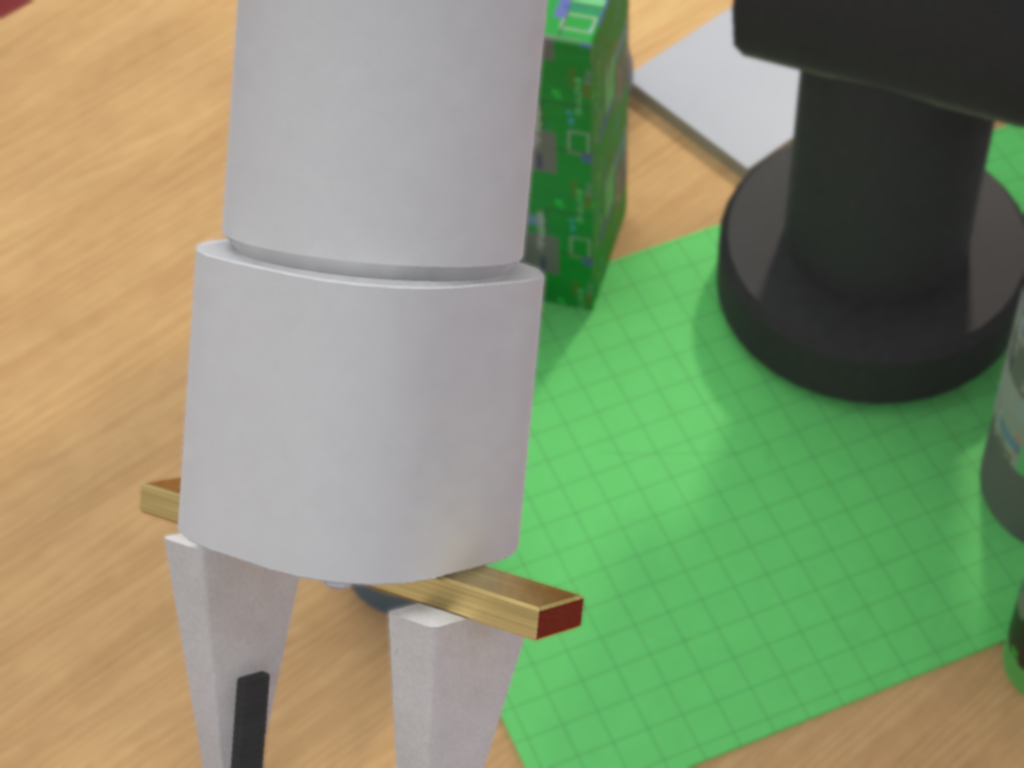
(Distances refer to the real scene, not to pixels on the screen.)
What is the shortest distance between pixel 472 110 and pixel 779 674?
516 millimetres

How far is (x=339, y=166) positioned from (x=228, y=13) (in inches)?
29.67

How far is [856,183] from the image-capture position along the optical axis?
846mm

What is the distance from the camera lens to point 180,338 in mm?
950

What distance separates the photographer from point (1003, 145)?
3.289ft

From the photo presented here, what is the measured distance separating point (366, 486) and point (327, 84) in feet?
0.222

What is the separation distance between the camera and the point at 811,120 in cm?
84.5

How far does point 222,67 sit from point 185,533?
27.87 inches

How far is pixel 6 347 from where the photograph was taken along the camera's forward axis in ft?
3.117

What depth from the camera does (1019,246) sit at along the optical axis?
36.12 inches

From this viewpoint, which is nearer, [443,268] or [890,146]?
[443,268]

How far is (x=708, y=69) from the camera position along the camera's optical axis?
40.55 inches

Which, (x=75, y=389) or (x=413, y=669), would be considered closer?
(x=413, y=669)

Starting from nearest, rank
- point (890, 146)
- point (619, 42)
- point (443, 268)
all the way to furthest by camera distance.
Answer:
point (443, 268), point (890, 146), point (619, 42)

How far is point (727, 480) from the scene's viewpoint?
2.920 ft

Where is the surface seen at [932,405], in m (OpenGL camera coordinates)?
(0.181, -0.009, -0.910)

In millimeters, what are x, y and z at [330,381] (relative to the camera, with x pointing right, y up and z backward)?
(-30, 0, -354)

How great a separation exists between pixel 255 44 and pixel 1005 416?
53.5 cm

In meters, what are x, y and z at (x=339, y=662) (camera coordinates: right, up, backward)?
(-0.069, -0.111, -0.845)

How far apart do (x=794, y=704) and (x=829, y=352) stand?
0.155 meters

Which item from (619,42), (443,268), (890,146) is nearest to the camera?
(443,268)

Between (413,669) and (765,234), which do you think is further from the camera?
(765,234)

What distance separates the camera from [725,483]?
889 mm
